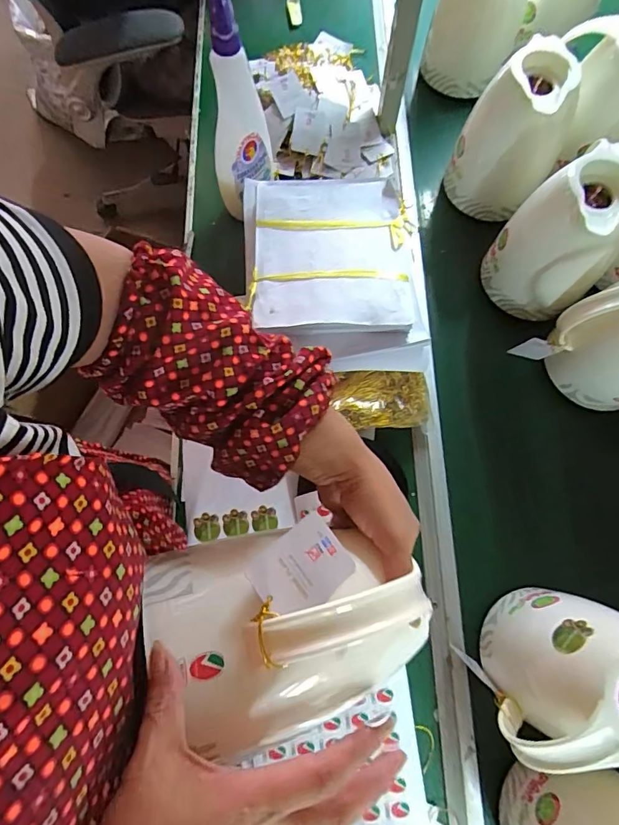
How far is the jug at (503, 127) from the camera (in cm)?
61.0
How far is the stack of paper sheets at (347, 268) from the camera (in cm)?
55.5
